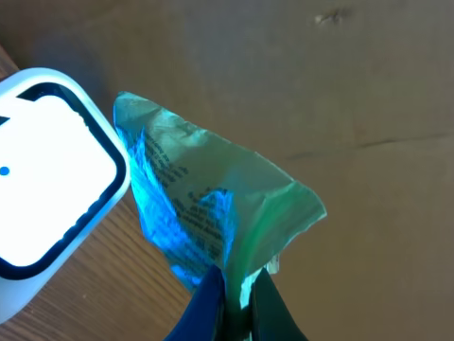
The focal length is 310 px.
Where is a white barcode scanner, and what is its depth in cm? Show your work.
Pixel: (35, 170)
Endpoints: (35, 68), (35, 294)
Size in the image = 294 - 68 = 226 px
Real size ≈ 11.6 cm
Distance = focal length * real size / size in the image = 310 * 11.6 / 226 = 15.9 cm
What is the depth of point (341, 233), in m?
0.330
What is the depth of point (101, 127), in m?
0.179
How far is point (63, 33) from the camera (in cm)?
22.9
